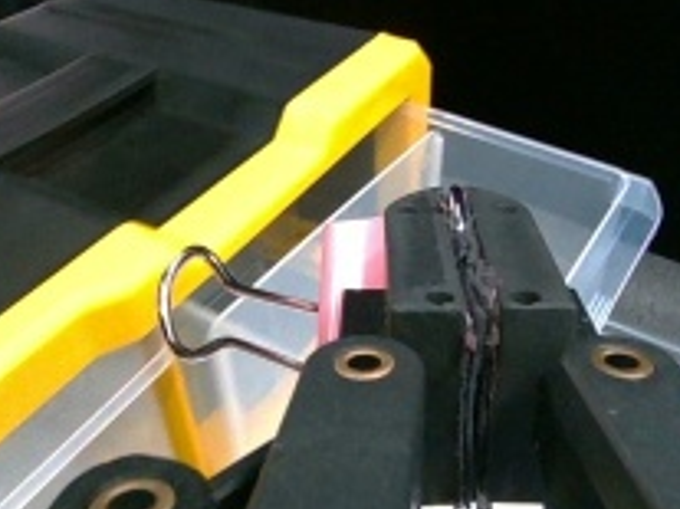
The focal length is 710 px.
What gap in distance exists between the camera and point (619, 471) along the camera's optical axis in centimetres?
6.1

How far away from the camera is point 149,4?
11.06 inches

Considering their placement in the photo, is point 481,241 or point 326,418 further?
point 481,241

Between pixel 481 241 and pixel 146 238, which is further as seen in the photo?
pixel 146 238

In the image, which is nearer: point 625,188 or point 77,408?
point 77,408

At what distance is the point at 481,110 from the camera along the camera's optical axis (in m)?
1.41

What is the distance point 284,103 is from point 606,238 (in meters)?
0.10

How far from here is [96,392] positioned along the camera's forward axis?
166 mm

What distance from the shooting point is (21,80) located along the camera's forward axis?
247 millimetres

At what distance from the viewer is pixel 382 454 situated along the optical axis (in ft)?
0.20

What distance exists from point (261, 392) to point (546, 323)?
0.435ft

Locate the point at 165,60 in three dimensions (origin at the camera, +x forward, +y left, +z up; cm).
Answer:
(24.1, 5.8, 6.6)

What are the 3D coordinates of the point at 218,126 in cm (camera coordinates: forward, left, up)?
(22.3, 3.8, 4.0)

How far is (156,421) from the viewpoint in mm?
203

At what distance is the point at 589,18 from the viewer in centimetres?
117.5

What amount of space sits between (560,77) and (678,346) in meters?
0.55

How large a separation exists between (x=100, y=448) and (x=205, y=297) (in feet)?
0.15

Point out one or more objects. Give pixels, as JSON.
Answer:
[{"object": "pink binder clip", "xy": [353, 257]}, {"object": "pulled-out clear drawer", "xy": [606, 205]}]
